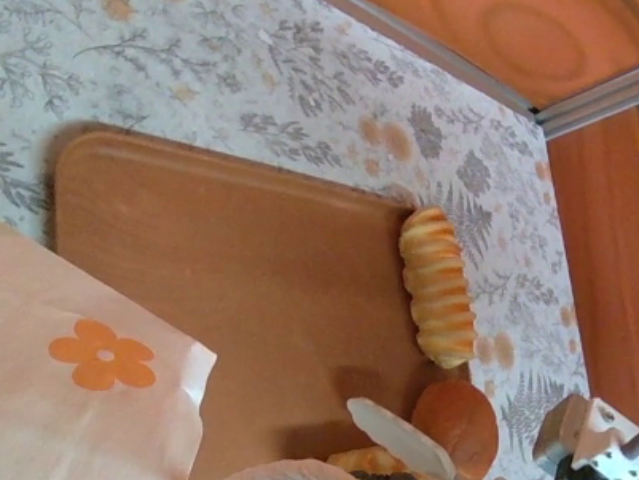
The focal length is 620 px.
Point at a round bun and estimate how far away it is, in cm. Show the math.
Position in the image: (454, 415)
Edge pixels: (429, 388), (493, 457)
Apparent size = sqrt((493 - 429)**2 + (457 - 388)**2) = 94 px
Real size ~ 8.0 cm
Distance = focal length * real size / apparent size = 620 * 8.0 / 94 = 52.8 cm
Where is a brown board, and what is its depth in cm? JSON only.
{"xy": [274, 265], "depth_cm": 45.6}
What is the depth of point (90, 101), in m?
0.380
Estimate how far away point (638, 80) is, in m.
0.848
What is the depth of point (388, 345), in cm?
52.8
